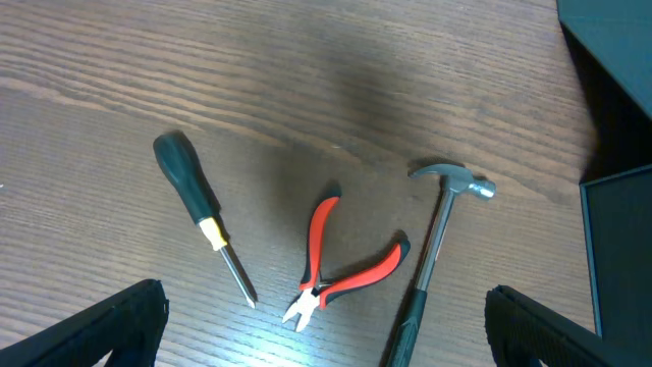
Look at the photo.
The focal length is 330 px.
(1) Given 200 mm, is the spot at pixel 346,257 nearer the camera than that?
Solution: no
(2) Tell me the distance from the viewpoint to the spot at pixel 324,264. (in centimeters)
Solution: It's roughly 25.8 cm from the lens.
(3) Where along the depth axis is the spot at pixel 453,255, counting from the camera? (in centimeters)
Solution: The depth is 26.3 cm.
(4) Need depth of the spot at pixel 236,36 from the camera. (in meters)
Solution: I'd say 0.298 m.
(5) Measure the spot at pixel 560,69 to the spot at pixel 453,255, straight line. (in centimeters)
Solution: Roughly 20.4 cm.
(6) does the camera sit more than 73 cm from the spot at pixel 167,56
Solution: no
